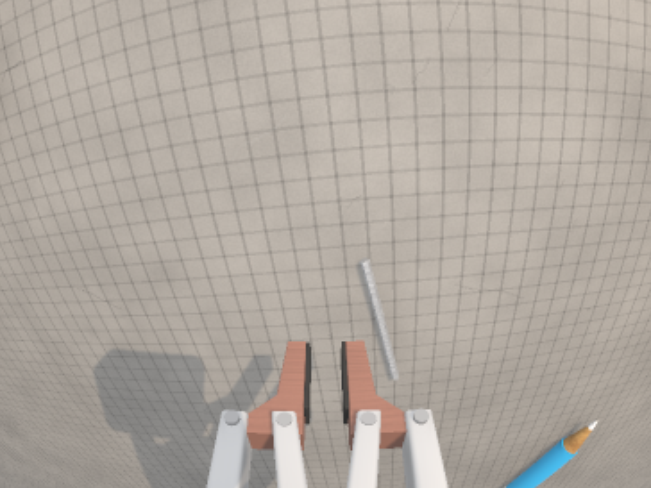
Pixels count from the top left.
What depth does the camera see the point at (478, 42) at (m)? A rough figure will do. 0.11
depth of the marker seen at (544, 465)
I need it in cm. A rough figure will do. 23
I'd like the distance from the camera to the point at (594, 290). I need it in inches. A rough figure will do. 6
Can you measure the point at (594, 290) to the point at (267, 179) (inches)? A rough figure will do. 6
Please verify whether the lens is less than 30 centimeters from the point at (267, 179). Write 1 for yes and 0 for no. 1
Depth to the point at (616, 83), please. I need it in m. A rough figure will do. 0.11
